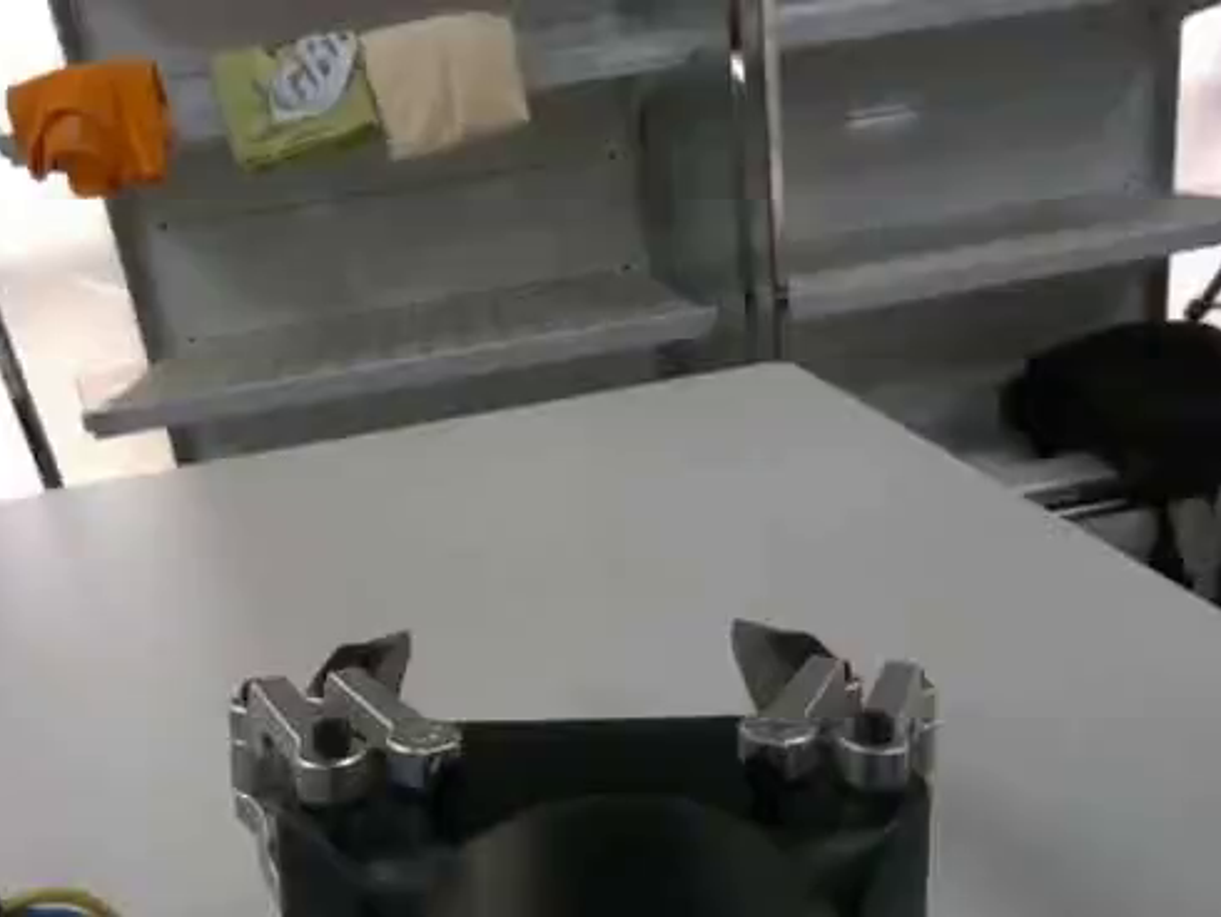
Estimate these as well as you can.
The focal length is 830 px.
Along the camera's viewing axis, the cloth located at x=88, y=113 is 101cm out.
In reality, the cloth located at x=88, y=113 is 19cm wide.
